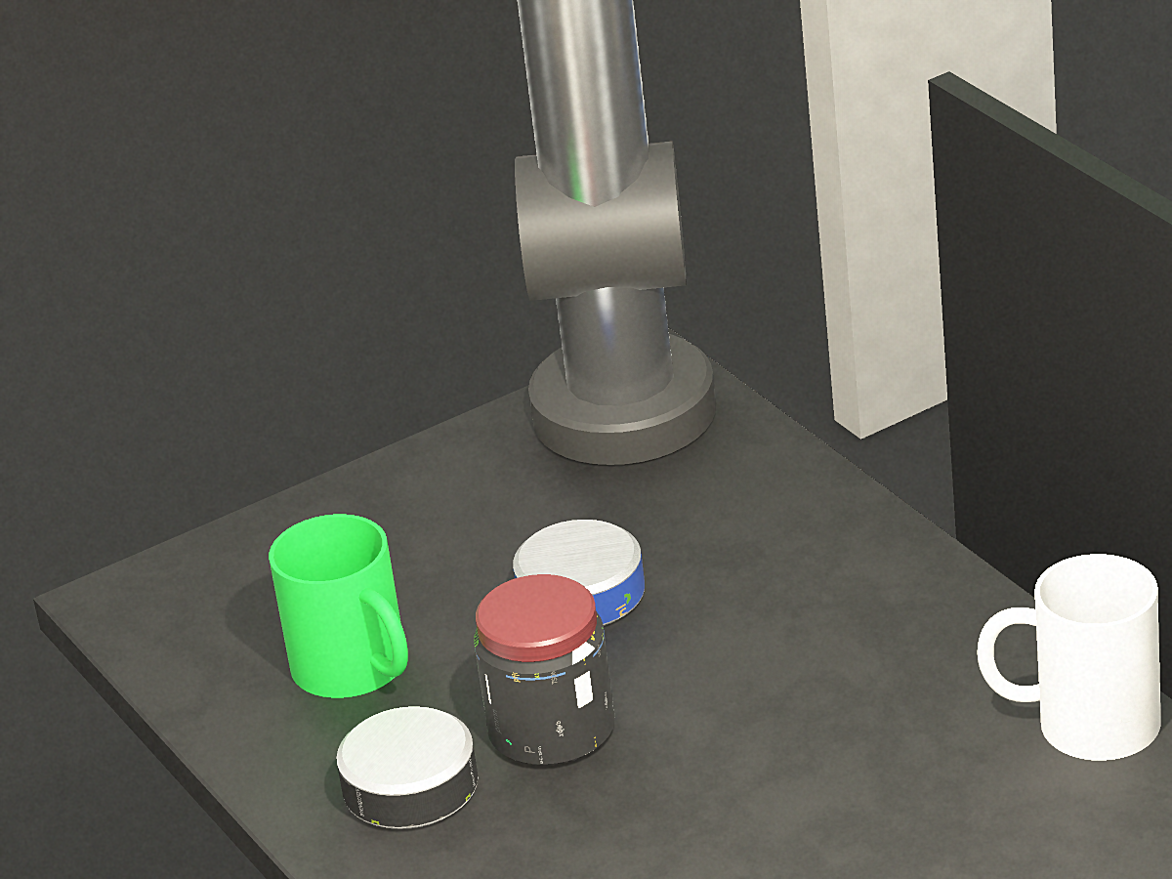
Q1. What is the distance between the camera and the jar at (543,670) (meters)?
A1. approximately 2.25 metres

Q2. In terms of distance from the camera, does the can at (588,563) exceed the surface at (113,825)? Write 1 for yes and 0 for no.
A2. 0

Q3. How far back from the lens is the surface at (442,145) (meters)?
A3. approximately 4.70 metres

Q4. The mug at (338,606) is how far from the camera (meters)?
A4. approximately 2.34 metres

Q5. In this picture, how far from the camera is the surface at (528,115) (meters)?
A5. approximately 4.74 metres

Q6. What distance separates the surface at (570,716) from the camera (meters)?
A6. approximately 2.27 metres

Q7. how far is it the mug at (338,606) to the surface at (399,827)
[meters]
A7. approximately 0.16 metres

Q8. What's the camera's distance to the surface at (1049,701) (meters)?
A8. approximately 2.24 metres

